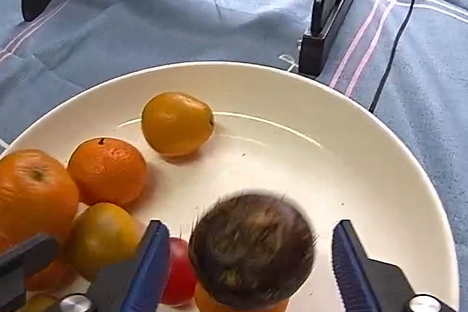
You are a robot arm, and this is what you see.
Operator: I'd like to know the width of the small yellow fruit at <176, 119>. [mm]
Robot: 41 millimetres
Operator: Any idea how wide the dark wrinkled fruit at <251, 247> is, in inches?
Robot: 1.5 inches
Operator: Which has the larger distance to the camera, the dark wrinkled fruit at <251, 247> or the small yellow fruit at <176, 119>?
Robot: The small yellow fruit
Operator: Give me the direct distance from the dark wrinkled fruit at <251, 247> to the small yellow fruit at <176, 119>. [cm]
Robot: 11.7 centimetres
